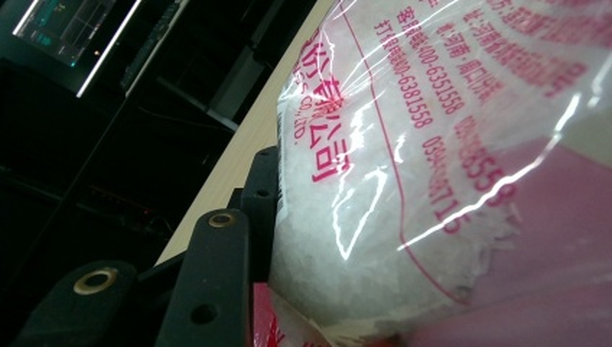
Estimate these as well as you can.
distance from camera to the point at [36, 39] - 1.257 metres
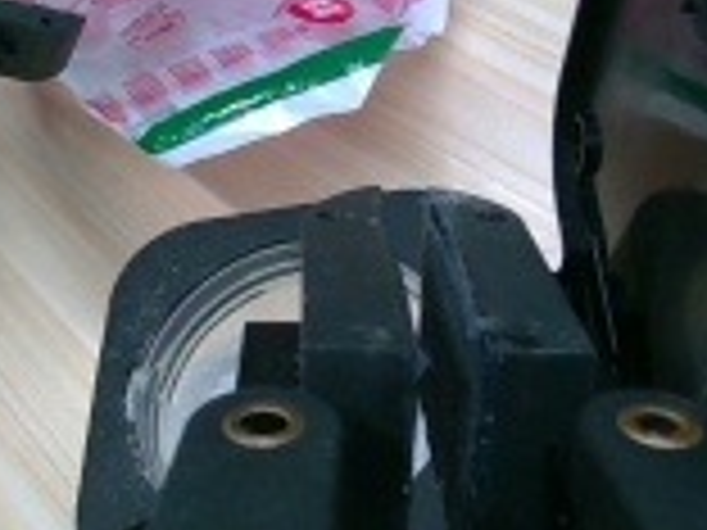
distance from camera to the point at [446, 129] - 0.302 metres
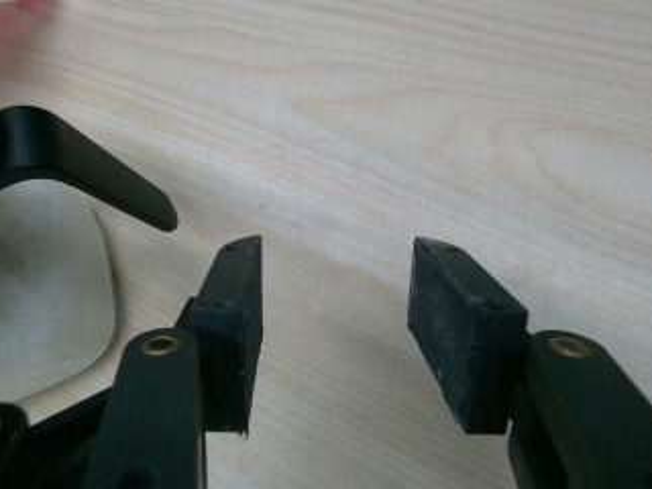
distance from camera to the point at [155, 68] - 0.198 metres
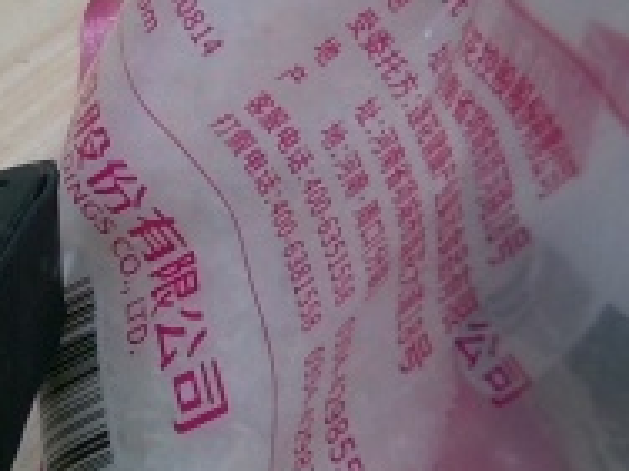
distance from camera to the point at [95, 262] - 0.088 metres
